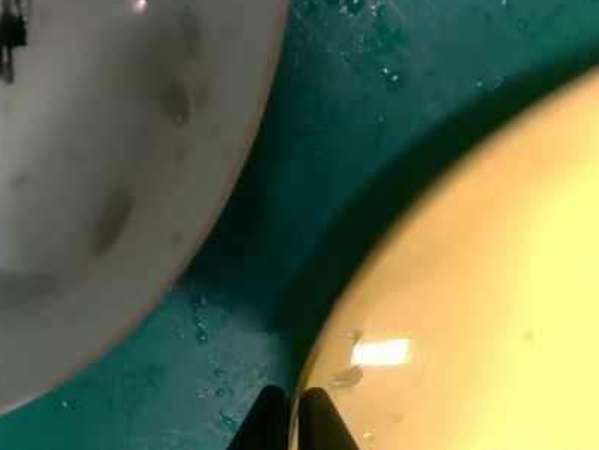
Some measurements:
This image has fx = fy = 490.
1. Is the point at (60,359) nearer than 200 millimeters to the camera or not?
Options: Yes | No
Yes
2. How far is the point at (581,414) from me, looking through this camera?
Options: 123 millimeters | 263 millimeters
123 millimeters
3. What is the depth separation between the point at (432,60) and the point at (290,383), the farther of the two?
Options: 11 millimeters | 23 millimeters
23 millimeters
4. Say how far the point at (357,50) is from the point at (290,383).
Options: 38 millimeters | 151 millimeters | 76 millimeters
76 millimeters
